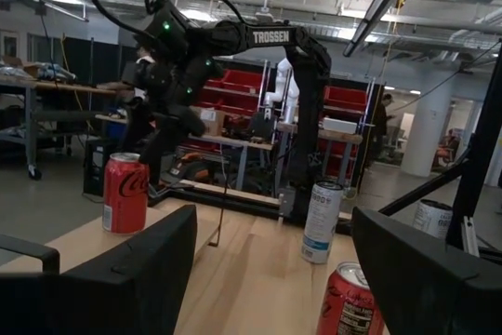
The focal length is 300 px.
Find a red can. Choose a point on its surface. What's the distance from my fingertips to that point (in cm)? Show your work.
Where the fingertips would meet: pixel (282, 223), depth ~ 11.0 cm
Red can: pixel (127, 172), depth ~ 46.4 cm
Ahead = object depth - fingertip depth = 46.4 - 11.0 = 35.4 cm
Right of the fingertips ~ -20.7 cm
Down from the fingertips ~ -1.6 cm
Distance = sqrt(ahead**2 + right**2 + down**2) = sqrt(35.4**2 + (-20.7)**2 + (-1.6)**2) = 41.0 cm
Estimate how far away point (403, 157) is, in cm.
467.9
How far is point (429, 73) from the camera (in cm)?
460.4
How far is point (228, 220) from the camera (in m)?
0.730
